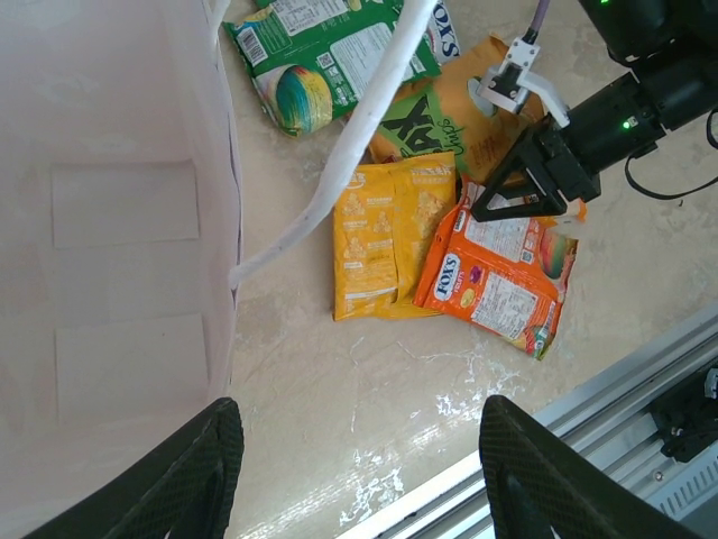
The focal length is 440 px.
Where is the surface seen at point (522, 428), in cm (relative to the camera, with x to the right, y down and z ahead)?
(2.9, 2.8, 7.5)

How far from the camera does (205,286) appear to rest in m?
0.37

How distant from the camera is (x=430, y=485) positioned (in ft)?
1.31

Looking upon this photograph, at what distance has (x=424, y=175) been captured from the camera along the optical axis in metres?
0.39

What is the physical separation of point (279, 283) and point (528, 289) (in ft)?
0.78

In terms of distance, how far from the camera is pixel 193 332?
36.3 centimetres

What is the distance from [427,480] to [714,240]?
464 mm

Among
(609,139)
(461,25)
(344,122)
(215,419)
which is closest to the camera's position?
(215,419)

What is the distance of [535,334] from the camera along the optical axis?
0.43 m

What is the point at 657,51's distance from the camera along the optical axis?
301 millimetres

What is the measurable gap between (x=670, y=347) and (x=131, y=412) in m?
0.56

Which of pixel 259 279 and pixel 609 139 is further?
pixel 259 279

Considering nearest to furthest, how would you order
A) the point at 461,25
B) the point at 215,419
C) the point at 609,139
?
the point at 215,419
the point at 609,139
the point at 461,25

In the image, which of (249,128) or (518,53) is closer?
(518,53)

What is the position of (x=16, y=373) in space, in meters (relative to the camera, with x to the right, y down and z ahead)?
(-0.255, 0.080, 0.326)

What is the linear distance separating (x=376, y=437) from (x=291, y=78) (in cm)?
32.8

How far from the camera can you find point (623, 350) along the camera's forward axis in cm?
47.7

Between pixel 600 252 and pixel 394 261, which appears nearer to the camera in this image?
pixel 394 261

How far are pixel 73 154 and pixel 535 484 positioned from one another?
1.345ft

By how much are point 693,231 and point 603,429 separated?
27.3cm

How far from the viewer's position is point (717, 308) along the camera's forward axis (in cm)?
52.3

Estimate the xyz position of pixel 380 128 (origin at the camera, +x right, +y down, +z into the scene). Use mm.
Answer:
(25, -130, 412)

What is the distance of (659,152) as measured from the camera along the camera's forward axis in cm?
53.4
